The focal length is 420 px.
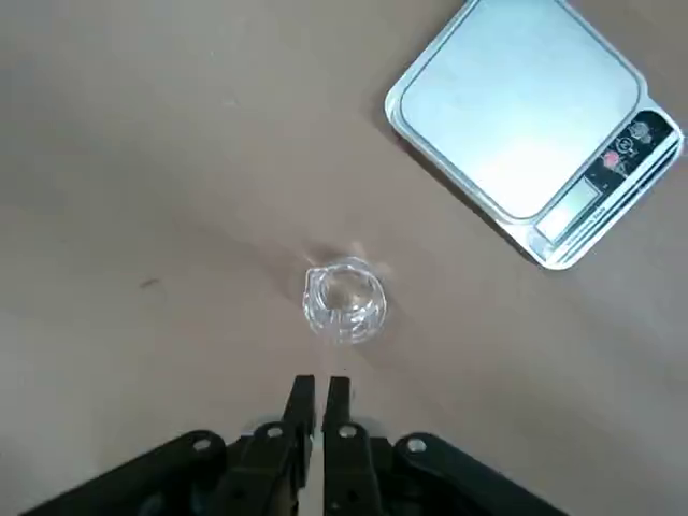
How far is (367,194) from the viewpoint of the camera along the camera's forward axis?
356mm

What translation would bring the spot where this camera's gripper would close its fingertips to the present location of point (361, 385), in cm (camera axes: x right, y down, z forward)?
(2.3, 6.0, 22.5)

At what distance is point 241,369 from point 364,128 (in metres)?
0.240

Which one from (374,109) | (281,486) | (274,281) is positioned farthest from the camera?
(274,281)

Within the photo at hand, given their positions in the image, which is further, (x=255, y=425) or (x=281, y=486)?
(x=255, y=425)

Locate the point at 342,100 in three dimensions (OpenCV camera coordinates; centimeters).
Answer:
(-0.3, -13.6, 34.6)

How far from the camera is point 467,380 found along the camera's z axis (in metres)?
0.378

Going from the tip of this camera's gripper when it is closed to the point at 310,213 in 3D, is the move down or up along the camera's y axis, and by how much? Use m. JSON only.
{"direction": "up", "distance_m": 0.094}

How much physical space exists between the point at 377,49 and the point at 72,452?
46.4 centimetres

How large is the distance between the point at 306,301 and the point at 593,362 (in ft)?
0.865

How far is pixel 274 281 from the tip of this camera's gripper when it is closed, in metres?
0.223

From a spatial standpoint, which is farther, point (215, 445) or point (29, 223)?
point (29, 223)

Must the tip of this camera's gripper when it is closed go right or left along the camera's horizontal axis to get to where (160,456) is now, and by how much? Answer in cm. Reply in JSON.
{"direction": "left", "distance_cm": 3.6}

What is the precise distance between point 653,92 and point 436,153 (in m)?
0.191

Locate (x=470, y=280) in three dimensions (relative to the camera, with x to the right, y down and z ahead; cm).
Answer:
(10.9, 1.4, 36.4)

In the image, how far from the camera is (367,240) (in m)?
0.362

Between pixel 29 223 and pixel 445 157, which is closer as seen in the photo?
pixel 445 157

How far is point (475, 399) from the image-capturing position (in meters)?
0.380

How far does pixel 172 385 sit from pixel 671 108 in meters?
0.493

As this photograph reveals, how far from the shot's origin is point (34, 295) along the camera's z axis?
0.378 m

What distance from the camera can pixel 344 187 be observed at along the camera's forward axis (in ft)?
1.168

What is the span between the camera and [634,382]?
374 millimetres

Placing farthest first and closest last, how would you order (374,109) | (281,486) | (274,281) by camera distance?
(274,281)
(374,109)
(281,486)

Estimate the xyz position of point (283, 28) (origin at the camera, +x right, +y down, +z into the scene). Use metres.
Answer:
(-0.051, -0.193, 0.339)

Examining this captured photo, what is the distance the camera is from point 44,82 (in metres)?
0.350

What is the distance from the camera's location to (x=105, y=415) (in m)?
0.393

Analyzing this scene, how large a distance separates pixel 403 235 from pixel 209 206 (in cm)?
17.0
